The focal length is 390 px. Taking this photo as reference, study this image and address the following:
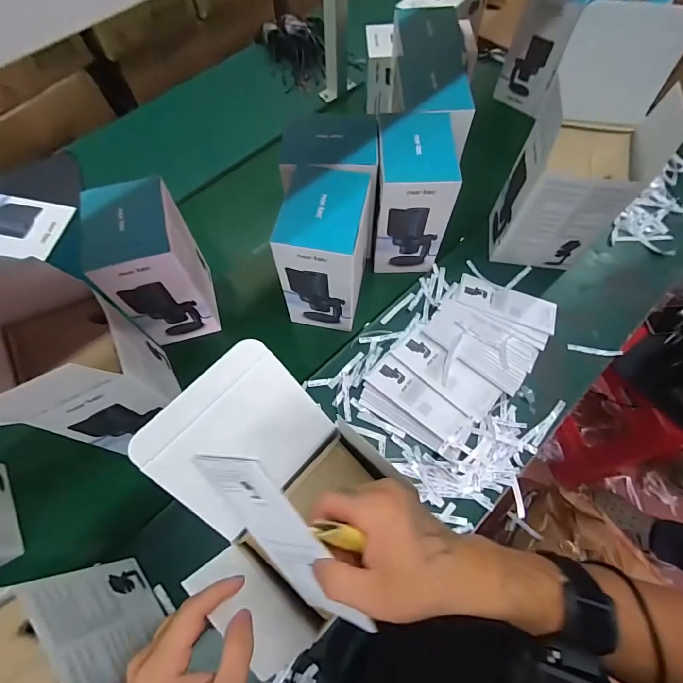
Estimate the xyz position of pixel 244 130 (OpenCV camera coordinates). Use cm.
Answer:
(-24.8, -53.7, 98.8)

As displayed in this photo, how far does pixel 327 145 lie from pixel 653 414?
1067 millimetres

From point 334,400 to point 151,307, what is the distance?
1.083ft

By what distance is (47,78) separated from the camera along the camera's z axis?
2.940 ft

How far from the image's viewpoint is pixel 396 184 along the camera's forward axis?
57.5 centimetres

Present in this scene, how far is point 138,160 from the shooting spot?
0.921 metres

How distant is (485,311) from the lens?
709 mm

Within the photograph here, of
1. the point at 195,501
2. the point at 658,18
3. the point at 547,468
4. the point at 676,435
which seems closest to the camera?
the point at 195,501

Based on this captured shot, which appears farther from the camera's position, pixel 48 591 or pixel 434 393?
pixel 434 393

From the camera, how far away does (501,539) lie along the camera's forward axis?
0.851m

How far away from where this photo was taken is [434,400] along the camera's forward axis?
639mm

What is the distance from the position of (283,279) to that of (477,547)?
1.480 ft

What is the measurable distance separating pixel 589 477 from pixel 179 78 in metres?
1.744

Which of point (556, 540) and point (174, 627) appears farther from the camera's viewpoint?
point (556, 540)

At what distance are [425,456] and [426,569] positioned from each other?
0.379 meters

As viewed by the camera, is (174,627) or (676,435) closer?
(174,627)

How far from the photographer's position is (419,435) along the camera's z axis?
0.627 meters

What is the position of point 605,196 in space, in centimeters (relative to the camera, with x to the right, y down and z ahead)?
(39.4, -21.7, 57.9)

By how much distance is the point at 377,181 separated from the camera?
2.022ft

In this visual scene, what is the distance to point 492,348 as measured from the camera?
66.8 centimetres

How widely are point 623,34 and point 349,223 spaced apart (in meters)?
0.432

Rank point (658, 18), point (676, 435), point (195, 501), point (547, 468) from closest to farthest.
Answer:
point (195, 501)
point (658, 18)
point (676, 435)
point (547, 468)

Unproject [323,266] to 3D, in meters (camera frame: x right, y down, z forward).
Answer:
(-0.025, -0.106, 0.548)
